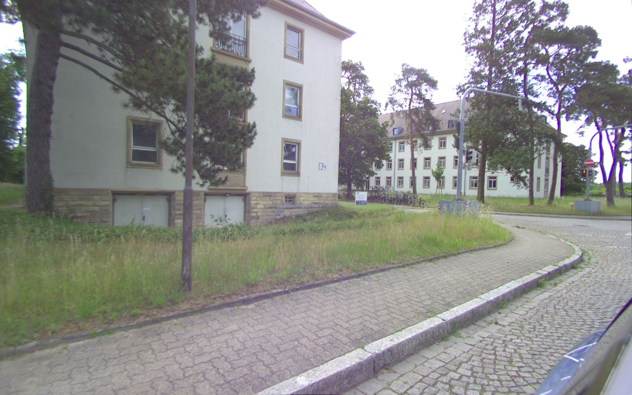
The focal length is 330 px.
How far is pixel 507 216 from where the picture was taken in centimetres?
2030

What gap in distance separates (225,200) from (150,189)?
159 inches

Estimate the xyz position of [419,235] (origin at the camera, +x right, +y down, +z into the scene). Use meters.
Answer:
(2.51, 0.93, 7.64)

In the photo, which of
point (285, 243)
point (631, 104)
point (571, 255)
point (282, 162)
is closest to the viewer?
point (285, 243)

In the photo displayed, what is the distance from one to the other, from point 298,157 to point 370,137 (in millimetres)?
17093

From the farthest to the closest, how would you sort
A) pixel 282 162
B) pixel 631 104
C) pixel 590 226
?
1. pixel 631 104
2. pixel 282 162
3. pixel 590 226

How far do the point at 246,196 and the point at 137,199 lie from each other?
566 centimetres

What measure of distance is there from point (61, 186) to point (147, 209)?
3497 millimetres

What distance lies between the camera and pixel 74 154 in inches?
533

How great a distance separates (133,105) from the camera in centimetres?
720

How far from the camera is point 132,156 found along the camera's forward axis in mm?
17936

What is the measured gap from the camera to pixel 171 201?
1622 cm

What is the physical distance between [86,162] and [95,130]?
1364mm

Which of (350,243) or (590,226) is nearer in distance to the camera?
(350,243)

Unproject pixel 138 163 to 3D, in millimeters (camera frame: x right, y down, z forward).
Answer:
(-7933, -1357, 14979)

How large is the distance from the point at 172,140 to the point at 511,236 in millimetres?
10201

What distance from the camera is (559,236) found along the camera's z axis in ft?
37.5

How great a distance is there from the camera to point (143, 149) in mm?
15308

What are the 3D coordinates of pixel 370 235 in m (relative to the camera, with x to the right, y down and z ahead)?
(1.47, 1.01, 8.22)

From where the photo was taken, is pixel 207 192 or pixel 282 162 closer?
pixel 207 192

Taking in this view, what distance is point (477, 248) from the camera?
7.70 metres

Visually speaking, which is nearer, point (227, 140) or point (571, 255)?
point (571, 255)

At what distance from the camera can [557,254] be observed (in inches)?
300
